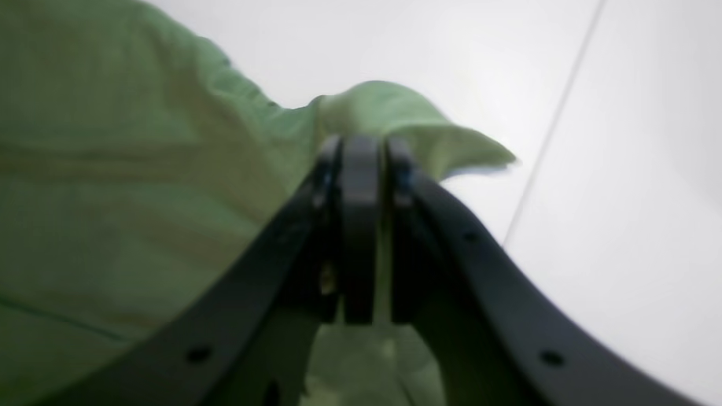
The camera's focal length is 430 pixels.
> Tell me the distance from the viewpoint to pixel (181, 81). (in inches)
9.0in
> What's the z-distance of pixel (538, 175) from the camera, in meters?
0.227m
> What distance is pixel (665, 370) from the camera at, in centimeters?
21.9cm
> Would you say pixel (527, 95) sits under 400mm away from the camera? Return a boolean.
True
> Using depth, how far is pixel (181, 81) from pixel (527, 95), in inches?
7.2in
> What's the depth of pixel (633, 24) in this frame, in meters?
0.216m
